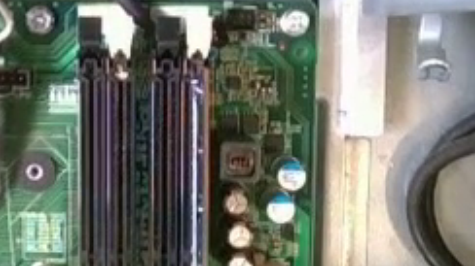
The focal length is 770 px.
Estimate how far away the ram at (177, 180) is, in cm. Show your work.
Real size ≈ 1.7 cm
Edge pixels: (151, 180), (209, 181)
Apparent size = √((209 − 151)² + (181 − 180)²) = 58 px
Distance = focal length × real size ÷ apparent size = 770 × 1.7 ÷ 58 = 22.6 cm
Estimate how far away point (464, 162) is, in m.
0.240
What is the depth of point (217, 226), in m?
0.217
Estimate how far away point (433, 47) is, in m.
0.211
